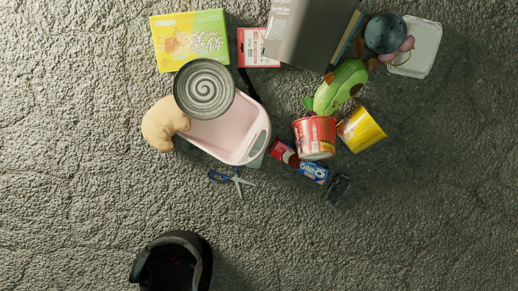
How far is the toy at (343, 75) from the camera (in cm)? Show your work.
Edges: (364, 40), (304, 107)
Real size parallel to the image plane ≈ 26.0 cm
Size in pixels = √((364 − 304)² + (107 − 40)²) = 90 px
Focal length ≈ 370 px
Depth = focal length × real size / size in pixels = 370 × 26.0 / 90 = 106.9 cm
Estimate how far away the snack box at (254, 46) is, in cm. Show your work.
Edges: (238, 62), (280, 62)
Real size parallel to the image plane ≈ 12.5 cm
Size in pixels = 280 − 238 = 42 px
Depth = focal length × real size / size in pixels = 370 × 12.5 / 42 = 110.1 cm
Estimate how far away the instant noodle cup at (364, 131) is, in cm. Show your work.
Edges: (356, 102), (385, 137)
Real size parallel to the image plane ≈ 13.8 cm
Size in pixels = √((385 − 356)² + (137 − 102)²) = 45 px
Depth = focal length × real size / size in pixels = 370 × 13.8 / 45 = 113.5 cm
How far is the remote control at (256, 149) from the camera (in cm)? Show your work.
Edges: (265, 130), (251, 168)
Real size parallel to the image plane ≈ 12.8 cm
Size in pixels = √((265 − 251)² + (168 − 130)²) = 40 px
Depth = focal length × real size / size in pixels = 370 × 12.8 / 40 = 118.4 cm
